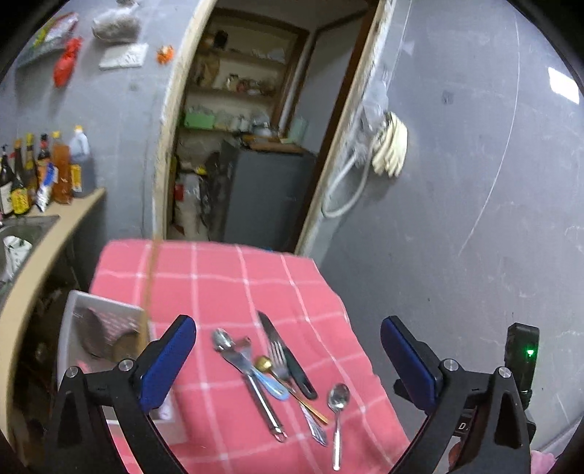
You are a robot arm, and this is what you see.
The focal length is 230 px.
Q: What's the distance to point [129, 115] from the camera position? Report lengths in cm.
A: About 50.5 cm from the camera.
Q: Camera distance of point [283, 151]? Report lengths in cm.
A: 120.9 cm, roughly.
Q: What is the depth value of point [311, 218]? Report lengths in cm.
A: 109.0 cm from the camera.
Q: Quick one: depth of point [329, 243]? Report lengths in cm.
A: Approximately 115.9 cm.
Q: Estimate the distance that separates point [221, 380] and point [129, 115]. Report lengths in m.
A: ~0.822 m
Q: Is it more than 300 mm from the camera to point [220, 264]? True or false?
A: true
